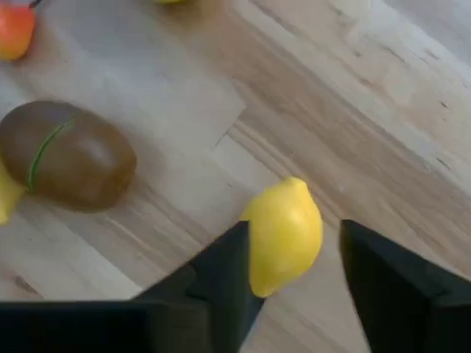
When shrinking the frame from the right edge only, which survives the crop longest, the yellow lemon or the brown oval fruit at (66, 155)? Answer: the brown oval fruit
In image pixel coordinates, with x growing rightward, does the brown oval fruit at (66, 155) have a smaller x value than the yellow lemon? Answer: yes
